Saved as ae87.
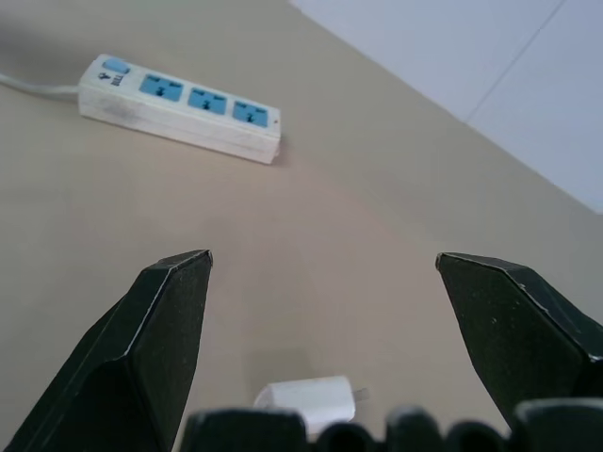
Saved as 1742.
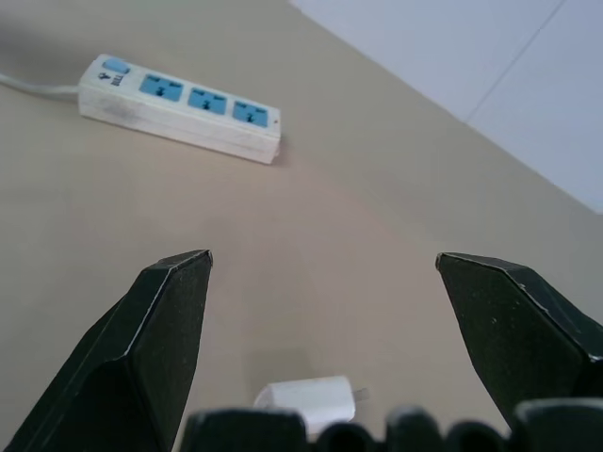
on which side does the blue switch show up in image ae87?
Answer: Left
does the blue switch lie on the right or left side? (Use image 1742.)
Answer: Left
